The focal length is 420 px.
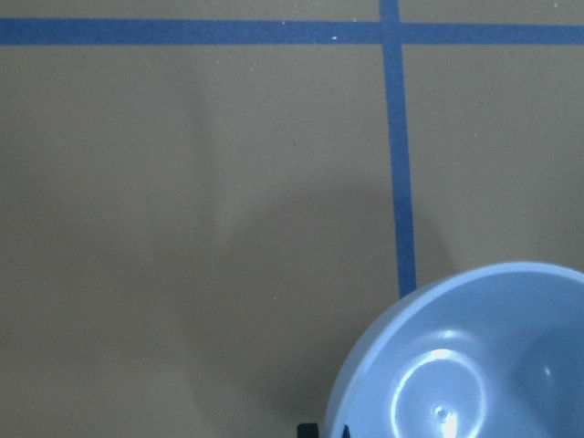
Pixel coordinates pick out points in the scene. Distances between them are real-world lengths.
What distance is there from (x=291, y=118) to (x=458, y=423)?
152mm

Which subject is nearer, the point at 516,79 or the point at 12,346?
the point at 12,346

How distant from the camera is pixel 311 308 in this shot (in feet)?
0.638

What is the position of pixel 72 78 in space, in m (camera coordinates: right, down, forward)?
(-0.084, -0.054, 0.162)

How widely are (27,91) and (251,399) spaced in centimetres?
15.5

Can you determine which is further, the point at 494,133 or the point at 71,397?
the point at 494,133

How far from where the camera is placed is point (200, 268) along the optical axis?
0.180m

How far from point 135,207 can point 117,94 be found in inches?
1.77

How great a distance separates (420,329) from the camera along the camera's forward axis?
178mm

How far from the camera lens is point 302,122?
0.188m

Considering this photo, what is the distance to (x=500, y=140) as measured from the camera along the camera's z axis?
21.6 cm

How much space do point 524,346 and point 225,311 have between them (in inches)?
5.04

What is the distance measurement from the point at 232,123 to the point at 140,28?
0.051 metres

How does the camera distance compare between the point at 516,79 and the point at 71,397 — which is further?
the point at 516,79

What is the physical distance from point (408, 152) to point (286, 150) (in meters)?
0.060

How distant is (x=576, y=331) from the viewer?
16.9 cm

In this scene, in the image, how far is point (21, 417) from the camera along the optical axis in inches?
6.49

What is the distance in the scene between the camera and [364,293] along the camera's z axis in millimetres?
201

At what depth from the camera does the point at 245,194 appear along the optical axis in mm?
183

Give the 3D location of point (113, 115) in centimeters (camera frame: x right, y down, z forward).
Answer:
(-7.0, -4.2, 16.7)

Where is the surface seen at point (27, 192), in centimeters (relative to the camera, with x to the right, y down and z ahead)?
(-10.0, -1.1, 16.0)
